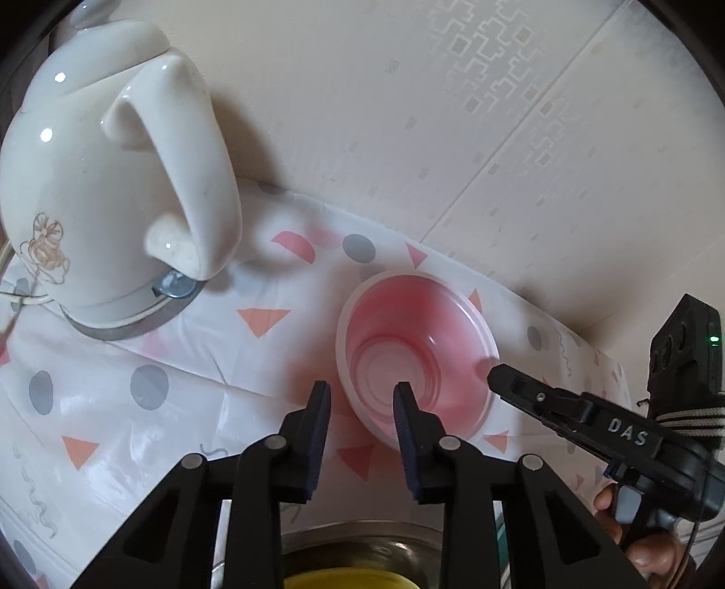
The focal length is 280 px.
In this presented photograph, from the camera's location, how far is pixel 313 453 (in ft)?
0.252

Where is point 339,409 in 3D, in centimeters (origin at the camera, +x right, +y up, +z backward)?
(-1.3, -6.0, -17.3)

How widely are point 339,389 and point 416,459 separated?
111 mm

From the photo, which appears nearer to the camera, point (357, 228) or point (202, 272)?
point (202, 272)

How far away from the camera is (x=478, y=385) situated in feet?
0.574

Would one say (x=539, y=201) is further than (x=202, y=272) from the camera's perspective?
Yes

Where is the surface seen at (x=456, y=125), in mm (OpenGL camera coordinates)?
(72, 144, -164)

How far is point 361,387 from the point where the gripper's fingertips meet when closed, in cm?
5.5

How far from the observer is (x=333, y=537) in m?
0.095

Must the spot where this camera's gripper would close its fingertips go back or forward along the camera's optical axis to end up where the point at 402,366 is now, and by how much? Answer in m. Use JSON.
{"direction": "forward", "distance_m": 0.071}

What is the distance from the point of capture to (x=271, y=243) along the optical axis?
0.206 m

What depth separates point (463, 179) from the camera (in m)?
0.207

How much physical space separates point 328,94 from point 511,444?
0.329 metres

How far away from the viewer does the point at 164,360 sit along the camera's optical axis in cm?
14.1

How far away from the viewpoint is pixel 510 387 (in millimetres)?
144

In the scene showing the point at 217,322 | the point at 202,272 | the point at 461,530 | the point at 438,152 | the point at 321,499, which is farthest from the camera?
the point at 438,152

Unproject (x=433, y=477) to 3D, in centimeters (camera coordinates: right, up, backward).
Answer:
(2.0, -4.4, -6.6)

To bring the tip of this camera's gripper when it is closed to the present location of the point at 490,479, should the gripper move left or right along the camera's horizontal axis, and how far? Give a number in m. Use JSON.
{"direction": "right", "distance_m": 0.036}

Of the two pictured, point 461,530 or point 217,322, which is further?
point 217,322

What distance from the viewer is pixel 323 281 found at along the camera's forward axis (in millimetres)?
210

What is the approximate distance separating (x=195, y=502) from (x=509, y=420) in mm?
257

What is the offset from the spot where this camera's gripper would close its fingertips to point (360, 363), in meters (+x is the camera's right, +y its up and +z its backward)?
(0.001, 0.002, -0.060)

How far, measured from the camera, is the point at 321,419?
0.097 meters

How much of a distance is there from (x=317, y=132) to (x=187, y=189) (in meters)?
0.166

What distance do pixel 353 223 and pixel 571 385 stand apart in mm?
342

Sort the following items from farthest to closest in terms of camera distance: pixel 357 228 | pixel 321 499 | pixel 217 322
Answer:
pixel 357 228, pixel 217 322, pixel 321 499
